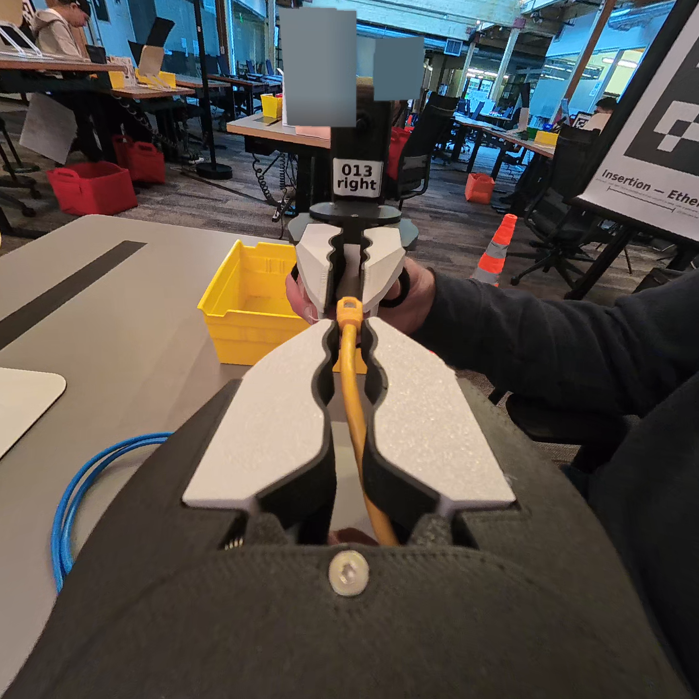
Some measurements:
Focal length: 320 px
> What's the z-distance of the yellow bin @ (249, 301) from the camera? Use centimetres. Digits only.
59.3
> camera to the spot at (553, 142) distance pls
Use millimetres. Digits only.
3589
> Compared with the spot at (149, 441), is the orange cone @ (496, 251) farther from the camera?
yes
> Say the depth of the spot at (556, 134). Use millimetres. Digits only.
3582
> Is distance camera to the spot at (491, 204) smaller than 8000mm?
yes
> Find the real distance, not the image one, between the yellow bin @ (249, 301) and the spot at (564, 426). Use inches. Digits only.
20.3
